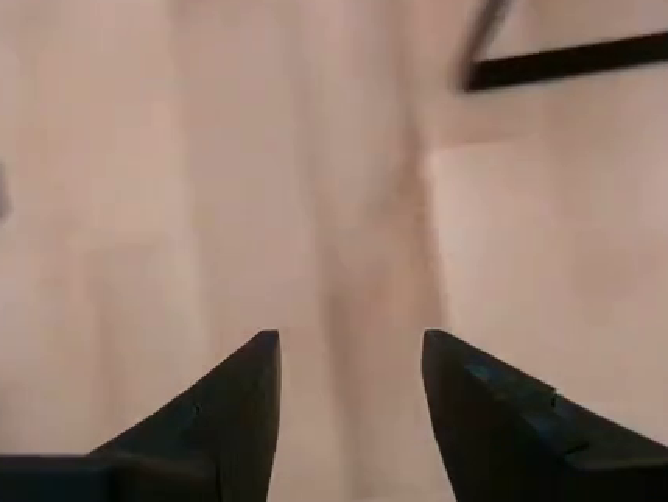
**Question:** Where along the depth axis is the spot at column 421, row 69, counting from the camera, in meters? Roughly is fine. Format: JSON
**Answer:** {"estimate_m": 0.19}

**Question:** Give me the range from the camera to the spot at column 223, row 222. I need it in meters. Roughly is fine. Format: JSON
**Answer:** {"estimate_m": 0.20}

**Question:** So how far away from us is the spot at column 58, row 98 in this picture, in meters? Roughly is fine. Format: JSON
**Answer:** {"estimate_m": 0.20}

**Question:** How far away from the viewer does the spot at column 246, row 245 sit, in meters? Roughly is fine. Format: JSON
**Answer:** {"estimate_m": 0.19}

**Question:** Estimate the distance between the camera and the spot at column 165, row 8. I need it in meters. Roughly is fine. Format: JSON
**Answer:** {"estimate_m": 0.20}

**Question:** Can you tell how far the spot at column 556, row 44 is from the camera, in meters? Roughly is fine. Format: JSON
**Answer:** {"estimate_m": 0.19}

